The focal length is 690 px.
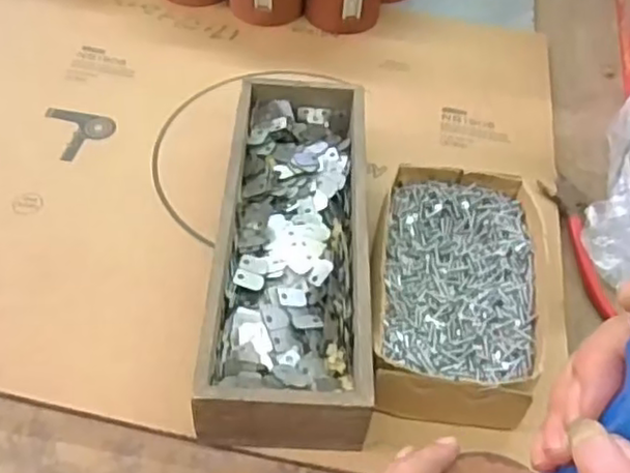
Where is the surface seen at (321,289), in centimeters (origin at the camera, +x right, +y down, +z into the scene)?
(0.5, 3.5, 46.8)

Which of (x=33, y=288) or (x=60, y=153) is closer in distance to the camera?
(x=33, y=288)

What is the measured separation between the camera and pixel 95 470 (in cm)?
42.4

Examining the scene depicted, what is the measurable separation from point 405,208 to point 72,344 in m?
0.251

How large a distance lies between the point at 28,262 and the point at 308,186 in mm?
212

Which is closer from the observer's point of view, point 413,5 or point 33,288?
point 33,288

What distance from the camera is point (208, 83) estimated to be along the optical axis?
2.071 feet

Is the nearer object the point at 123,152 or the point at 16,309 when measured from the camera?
the point at 16,309

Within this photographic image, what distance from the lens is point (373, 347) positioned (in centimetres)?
41.4

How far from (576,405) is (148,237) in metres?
0.388

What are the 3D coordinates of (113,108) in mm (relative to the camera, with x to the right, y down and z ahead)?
(-179, -114, 605)

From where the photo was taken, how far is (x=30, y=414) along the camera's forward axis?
1.445ft

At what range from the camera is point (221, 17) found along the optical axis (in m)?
0.702

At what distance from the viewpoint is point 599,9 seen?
0.760 meters

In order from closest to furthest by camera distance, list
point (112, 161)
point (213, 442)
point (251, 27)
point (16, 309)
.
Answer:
1. point (213, 442)
2. point (16, 309)
3. point (112, 161)
4. point (251, 27)

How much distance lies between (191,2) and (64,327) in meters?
0.392

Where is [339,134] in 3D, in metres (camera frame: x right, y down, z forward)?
(0.020, -0.085, 0.568)

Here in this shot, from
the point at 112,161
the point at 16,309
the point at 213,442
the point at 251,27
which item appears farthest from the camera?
the point at 251,27

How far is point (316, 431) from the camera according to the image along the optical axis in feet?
1.317

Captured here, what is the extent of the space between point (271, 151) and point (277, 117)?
0.044 meters

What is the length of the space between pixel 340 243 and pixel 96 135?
0.245 m

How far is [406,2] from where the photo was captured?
2.425ft

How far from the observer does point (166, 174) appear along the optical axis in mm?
559
